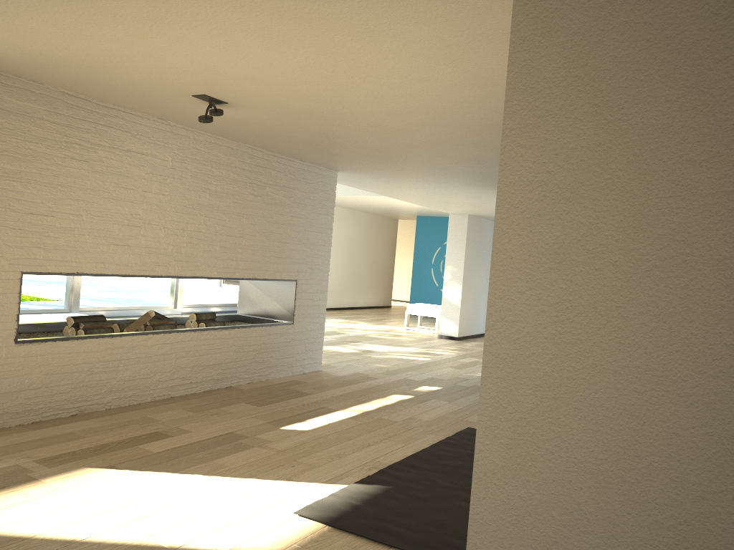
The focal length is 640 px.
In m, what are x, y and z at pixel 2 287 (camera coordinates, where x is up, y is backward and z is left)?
(-0.11, -3.49, 2.00)

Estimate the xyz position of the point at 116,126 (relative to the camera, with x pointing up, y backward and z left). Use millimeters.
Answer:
(891, -4030, 1588)

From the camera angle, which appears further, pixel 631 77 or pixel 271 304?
pixel 271 304

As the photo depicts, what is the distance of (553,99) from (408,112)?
6.81 feet

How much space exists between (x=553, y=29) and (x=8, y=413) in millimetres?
3488

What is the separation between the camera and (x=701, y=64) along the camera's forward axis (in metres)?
1.39

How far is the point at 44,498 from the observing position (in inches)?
105

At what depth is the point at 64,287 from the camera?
8.27 meters

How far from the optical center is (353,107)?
3555mm

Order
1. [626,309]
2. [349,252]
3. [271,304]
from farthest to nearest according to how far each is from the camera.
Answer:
[349,252] > [271,304] > [626,309]

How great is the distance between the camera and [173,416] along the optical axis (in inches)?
161

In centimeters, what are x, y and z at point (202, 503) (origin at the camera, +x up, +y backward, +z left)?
(-102, -275, 71)

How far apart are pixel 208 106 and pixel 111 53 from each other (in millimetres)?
778

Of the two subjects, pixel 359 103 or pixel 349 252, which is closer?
pixel 359 103

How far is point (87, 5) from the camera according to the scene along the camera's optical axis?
7.64ft

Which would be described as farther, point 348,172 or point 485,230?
point 485,230

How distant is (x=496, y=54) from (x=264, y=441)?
249 cm

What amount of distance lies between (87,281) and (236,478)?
6468 mm

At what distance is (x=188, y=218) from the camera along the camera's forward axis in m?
4.60

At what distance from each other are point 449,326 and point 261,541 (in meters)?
7.60

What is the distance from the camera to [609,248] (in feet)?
4.84

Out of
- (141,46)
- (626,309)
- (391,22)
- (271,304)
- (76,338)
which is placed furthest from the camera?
(271,304)

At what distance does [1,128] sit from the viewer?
3422 mm
